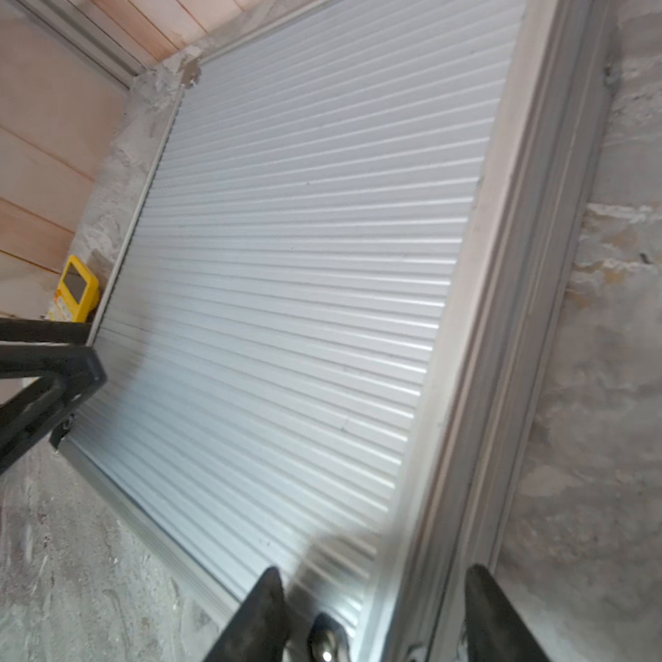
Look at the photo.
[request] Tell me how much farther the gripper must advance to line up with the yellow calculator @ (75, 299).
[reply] 297 mm.
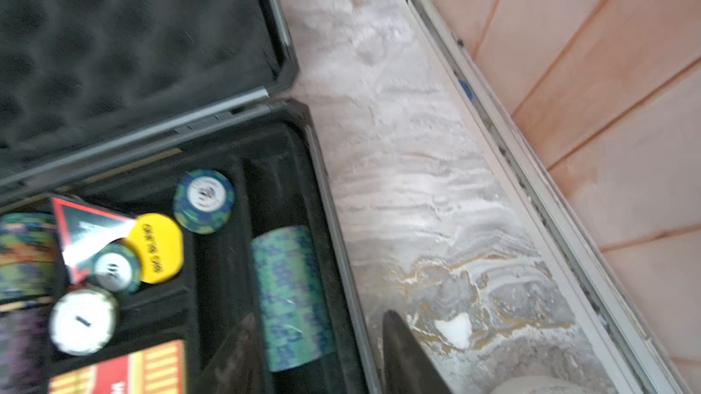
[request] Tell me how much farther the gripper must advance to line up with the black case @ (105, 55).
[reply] 171 mm.
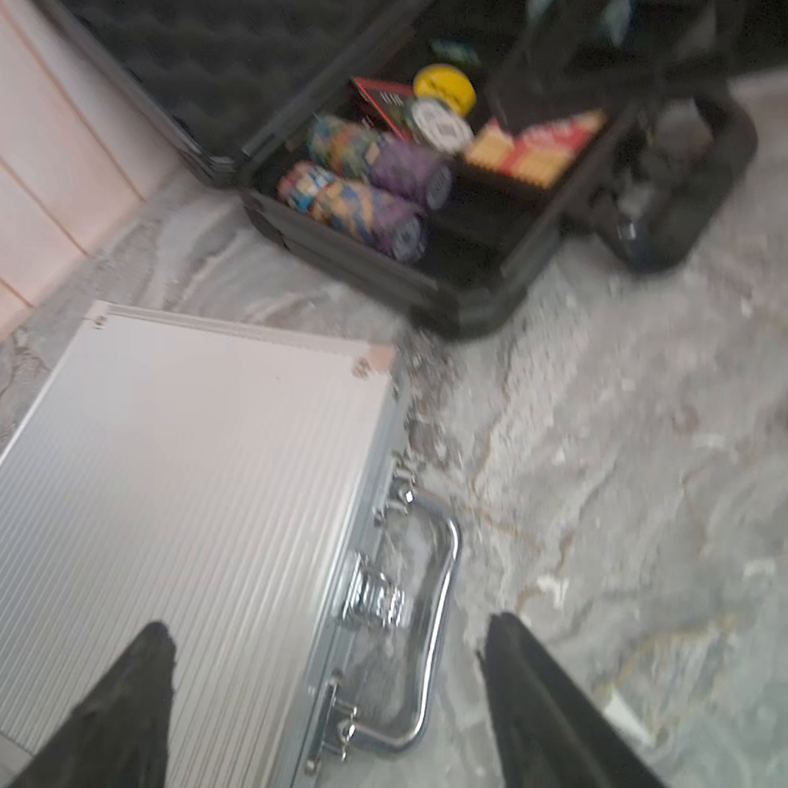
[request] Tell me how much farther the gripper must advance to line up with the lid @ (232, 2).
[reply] 408 mm.
